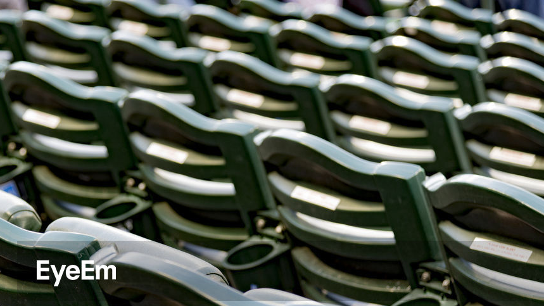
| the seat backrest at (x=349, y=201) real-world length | 0.36 m. |
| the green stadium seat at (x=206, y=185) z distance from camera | 2.86 m. |
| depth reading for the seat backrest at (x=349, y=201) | 2.55 m. |
